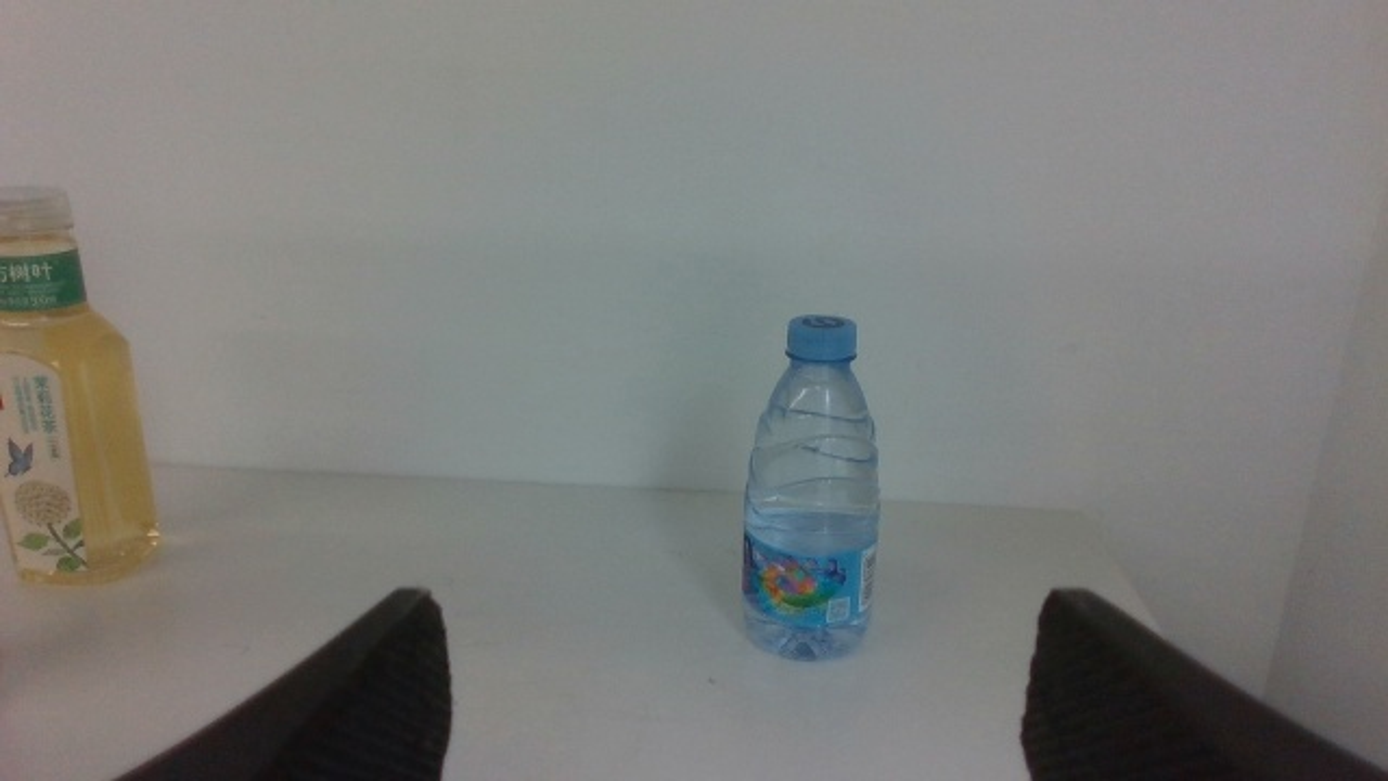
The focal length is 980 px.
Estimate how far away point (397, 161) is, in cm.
62.5
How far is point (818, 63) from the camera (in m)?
0.58
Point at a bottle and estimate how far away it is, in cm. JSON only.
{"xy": [812, 467], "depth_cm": 45.6}
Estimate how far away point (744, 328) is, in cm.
64.2
